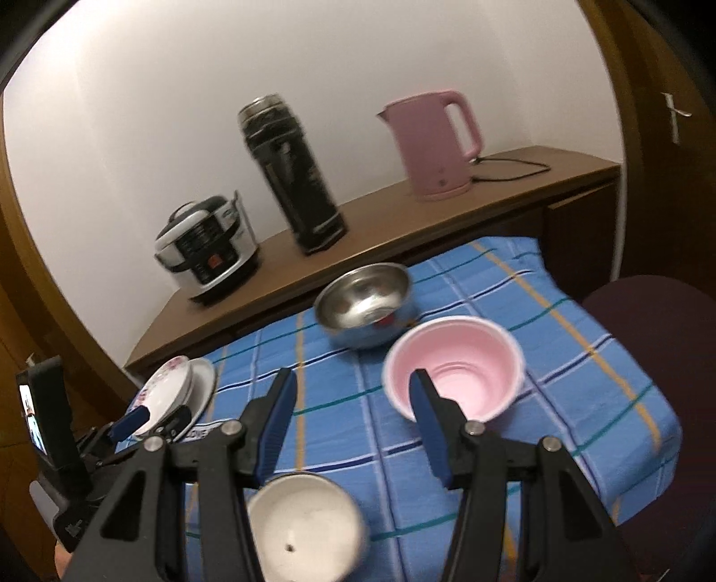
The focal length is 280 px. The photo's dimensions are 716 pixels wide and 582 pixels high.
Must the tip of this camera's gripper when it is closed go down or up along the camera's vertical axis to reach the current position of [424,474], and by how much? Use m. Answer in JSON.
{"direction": "down", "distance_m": 0.104}

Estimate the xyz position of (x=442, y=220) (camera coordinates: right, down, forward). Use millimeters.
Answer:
(162, -150, 443)

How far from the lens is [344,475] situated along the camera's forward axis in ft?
0.718

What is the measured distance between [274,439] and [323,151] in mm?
802

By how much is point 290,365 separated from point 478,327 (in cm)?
25.3

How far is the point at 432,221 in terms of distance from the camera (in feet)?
1.487

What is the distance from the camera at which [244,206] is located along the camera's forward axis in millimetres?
761

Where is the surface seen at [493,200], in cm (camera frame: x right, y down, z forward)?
(27.1, -19.9, 43.8)

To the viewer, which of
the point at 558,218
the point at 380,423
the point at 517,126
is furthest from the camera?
the point at 517,126

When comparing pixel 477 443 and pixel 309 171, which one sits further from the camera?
pixel 309 171

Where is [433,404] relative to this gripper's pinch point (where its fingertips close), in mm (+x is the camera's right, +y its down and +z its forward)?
(29, -2, -39)

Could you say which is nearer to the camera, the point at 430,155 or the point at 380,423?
the point at 380,423

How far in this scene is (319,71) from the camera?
568 mm

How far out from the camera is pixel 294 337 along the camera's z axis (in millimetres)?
423

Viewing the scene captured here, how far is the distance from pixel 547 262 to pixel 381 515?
598 millimetres

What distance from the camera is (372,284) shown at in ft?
1.234

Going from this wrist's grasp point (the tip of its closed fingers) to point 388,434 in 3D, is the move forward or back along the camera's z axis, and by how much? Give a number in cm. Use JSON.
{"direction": "forward", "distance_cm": 10.9}

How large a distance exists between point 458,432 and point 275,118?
531mm

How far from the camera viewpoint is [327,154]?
714 millimetres

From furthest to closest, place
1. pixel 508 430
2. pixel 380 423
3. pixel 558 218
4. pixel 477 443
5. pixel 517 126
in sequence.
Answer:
pixel 517 126 > pixel 558 218 > pixel 380 423 > pixel 508 430 > pixel 477 443

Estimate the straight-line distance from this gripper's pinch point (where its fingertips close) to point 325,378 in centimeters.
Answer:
21.0

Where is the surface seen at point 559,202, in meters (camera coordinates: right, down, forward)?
(0.450, -0.223, 0.428)

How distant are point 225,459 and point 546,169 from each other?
0.753m

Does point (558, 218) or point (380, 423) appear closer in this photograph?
point (380, 423)

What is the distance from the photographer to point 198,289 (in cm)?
53.0

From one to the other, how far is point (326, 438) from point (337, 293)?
0.195m

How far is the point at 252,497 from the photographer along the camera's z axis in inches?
6.97
